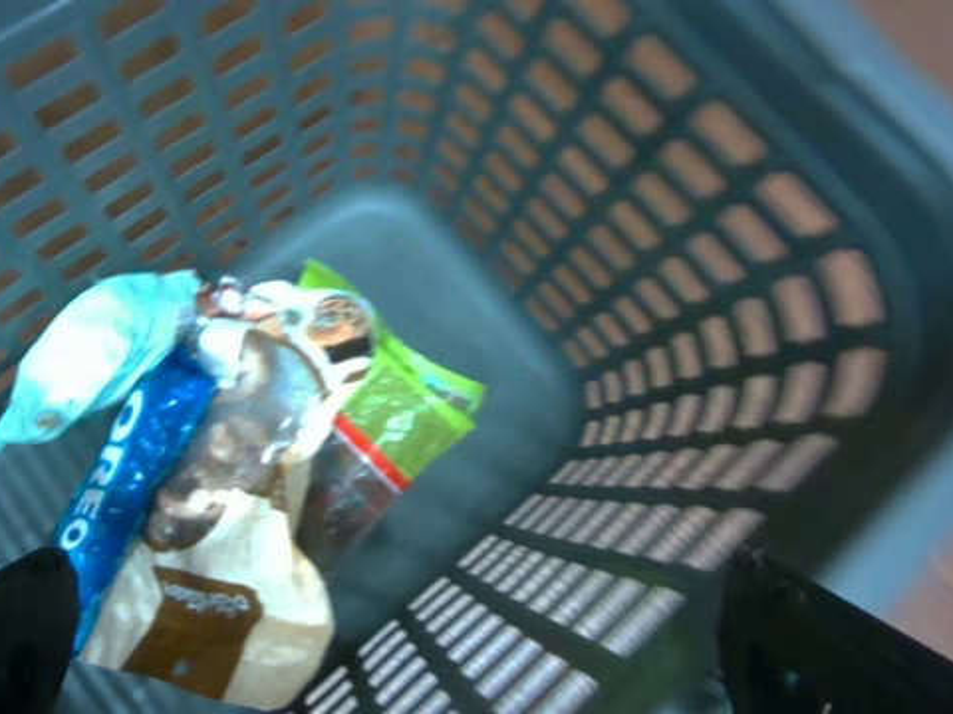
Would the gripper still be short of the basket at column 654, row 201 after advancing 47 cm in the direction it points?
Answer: No.
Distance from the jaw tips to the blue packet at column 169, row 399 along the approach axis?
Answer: 23.0 cm.
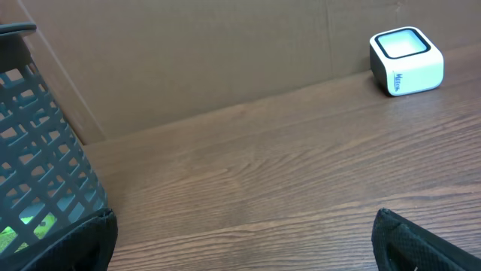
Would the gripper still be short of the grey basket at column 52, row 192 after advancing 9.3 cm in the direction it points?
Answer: Yes.
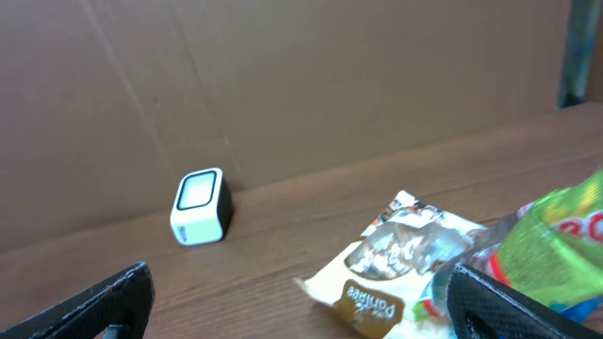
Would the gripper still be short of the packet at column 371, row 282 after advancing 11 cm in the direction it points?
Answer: Yes.
